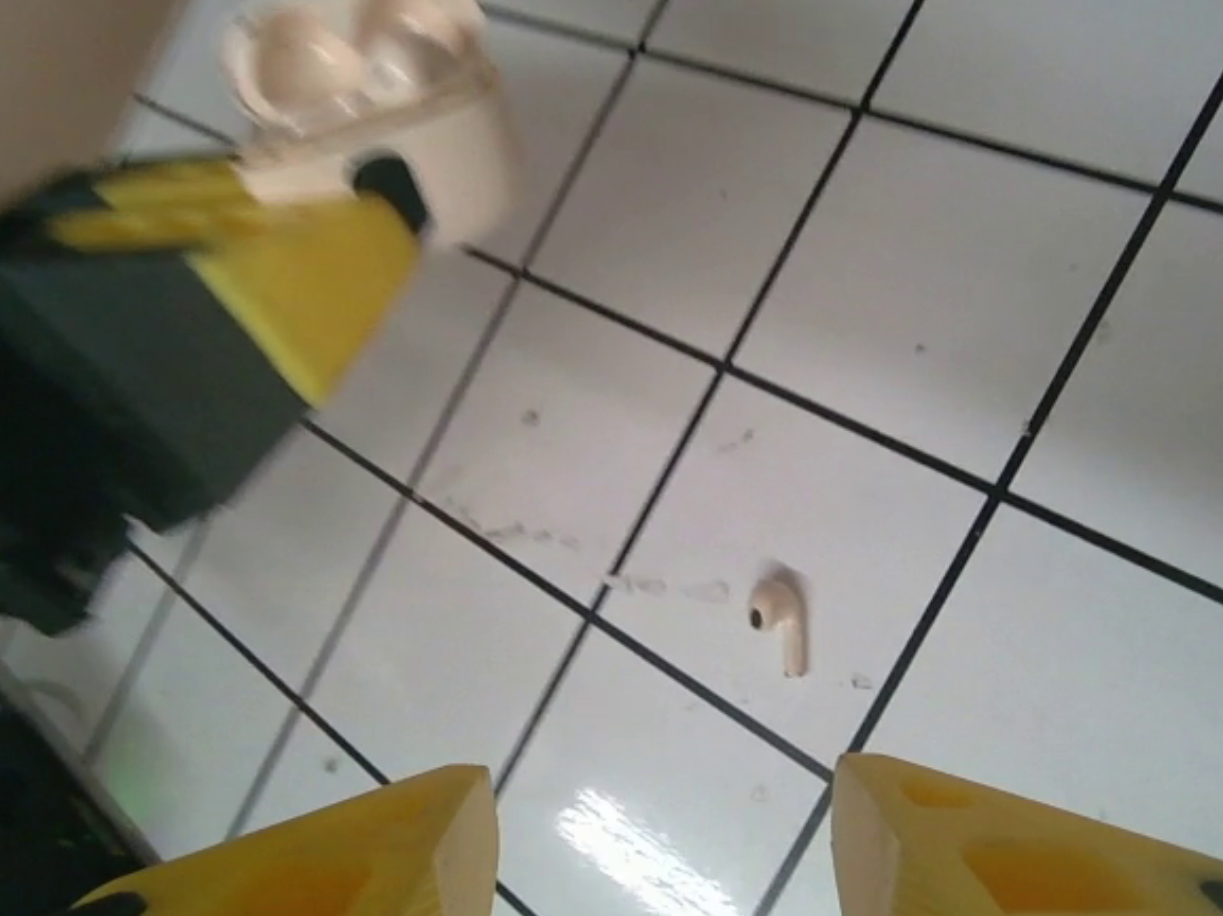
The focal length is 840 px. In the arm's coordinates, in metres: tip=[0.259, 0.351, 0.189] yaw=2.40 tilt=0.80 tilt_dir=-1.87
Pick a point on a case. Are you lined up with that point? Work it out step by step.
Case: at (367, 83)
Going straight down, the gripper lands at: (898, 736)
Gap right in the picture ~ -0.064 m
Gap up in the picture ~ 0.129 m
Picture right, in the arm's axes = (cos(yaw), sin(yaw)) = (cos(2.40), sin(2.40)) = (-0.737, 0.675)
Picture up, in the arm's axes = (-sin(yaw), cos(yaw)) = (-0.675, -0.737)
Move = gap right * picture right + gap up * picture up = -0.064 * (-0.737, 0.675) + 0.129 * (-0.675, -0.737) = (-0.040, -0.138) m
New position = tip + move = (0.259, 0.351) + (-0.040, -0.138) = (0.219, 0.213) m
Distance to move = sqrt((-0.040)**2 + (-0.138)**2) = 0.144 m
Lined up (within 0.02 m)? 0.144 >= 0.02, so no
